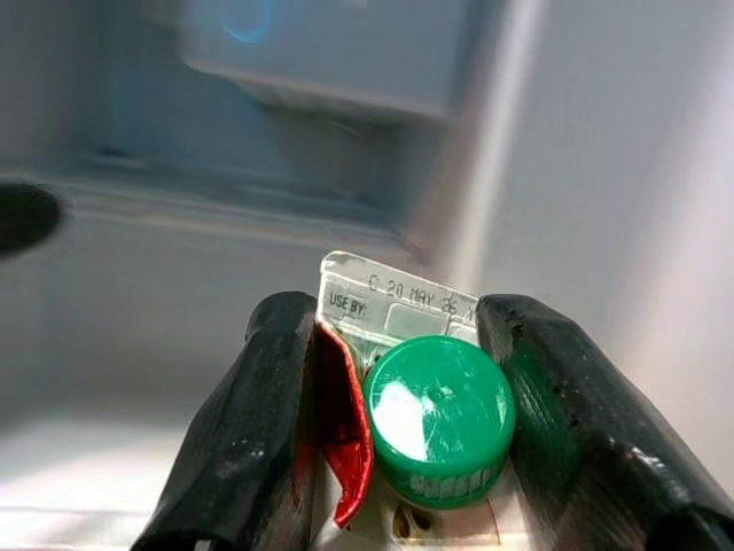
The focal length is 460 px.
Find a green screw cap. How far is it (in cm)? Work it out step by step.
Location: (439, 418)
Edge pixels: (426, 336), (460, 506)
Apparent size = sqrt((460 - 426)^2 + (506 - 336)^2) = 173 px
Actual size ≈ 2.7 cm
Distance = focal length * actual size / apparent size = 460 * 2.7 / 173 = 7.2 cm
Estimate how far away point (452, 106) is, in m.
0.292
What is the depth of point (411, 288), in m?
0.102
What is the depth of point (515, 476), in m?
0.077
